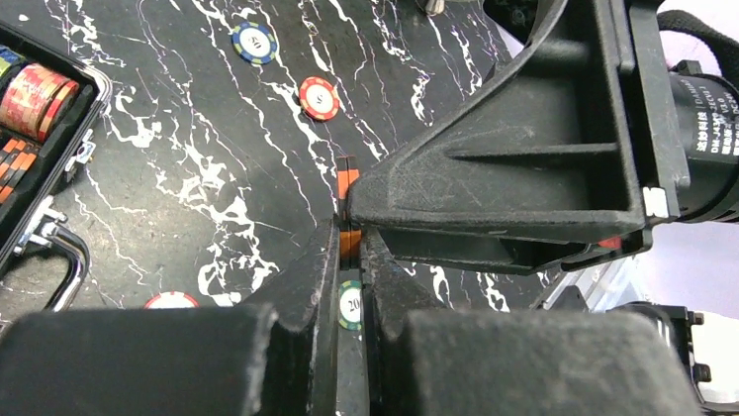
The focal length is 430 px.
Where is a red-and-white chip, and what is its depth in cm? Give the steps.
Pixel: (319, 94)
Edge pixels: (309, 78), (329, 119)
Apparent size = sqrt((329 - 309)^2 + (119 - 78)^2) = 46 px
True size: about 4.1 cm
Distance = focal length * true size / apparent size = 430 * 4.1 / 46 = 38.3 cm
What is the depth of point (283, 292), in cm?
8.6
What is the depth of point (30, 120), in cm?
22.6
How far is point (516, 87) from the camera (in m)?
0.144
